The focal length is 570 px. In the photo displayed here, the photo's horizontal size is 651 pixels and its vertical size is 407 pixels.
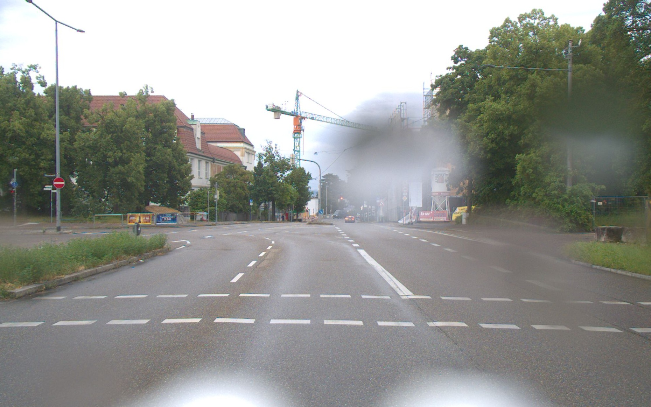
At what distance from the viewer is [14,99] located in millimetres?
51015

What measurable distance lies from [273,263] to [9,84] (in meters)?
44.4

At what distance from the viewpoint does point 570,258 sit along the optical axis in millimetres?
17454

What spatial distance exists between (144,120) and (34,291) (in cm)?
5141

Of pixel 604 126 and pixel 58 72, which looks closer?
pixel 604 126

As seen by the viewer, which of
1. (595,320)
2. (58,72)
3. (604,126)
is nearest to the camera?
(595,320)

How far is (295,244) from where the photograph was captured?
2234 centimetres

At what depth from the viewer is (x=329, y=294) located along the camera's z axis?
9.69m

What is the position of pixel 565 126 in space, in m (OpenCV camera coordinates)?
(15.93, -4.88, 37.26)

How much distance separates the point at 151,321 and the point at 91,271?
6016mm

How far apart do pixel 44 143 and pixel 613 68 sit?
46.1 metres

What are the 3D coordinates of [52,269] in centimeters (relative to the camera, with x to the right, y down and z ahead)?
(-530, 123, 1105)

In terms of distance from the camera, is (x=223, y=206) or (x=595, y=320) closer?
(x=595, y=320)

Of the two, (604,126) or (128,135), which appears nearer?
(604,126)

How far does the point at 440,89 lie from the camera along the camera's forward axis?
149ft

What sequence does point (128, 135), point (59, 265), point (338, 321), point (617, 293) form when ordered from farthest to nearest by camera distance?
point (128, 135) > point (59, 265) > point (617, 293) > point (338, 321)

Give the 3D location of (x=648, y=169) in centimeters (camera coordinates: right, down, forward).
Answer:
(1165, -117, 2023)

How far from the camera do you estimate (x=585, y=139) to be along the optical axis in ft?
128

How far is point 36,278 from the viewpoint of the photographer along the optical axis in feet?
34.9

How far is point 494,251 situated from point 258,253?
8.40m

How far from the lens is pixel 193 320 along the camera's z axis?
7.41 metres

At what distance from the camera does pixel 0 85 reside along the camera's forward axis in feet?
162

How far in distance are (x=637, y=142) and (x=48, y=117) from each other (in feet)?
160
